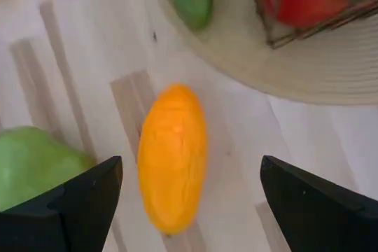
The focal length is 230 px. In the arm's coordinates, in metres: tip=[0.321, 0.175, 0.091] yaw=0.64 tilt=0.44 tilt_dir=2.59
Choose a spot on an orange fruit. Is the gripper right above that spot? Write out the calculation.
Orange fruit: pixel (172, 155)
Where the gripper would land: (199, 157)
Gap right in the picture ≈ -0.019 m
Gap up in the picture ≈ 0.002 m
Picture right, in the arm's axes = (cos(yaw), sin(yaw)) = (cos(0.64), sin(0.64)) = (0.802, 0.597)
Picture up, in the arm's axes = (-sin(yaw), cos(yaw)) = (-0.597, 0.802)
Move = gap right * picture right + gap up * picture up = -0.019 * (0.802, 0.597) + 0.002 * (-0.597, 0.802) = (-0.016, -0.010) m
Goal = tip + move = (0.321, 0.175) + (-0.016, -0.010) = (0.305, 0.165) m
Distance to move = sqrt((-0.016)^2 + (-0.010)^2) = 0.019 m
Lined up (within 0.02 m)? 0.019 < 0.02, so yes
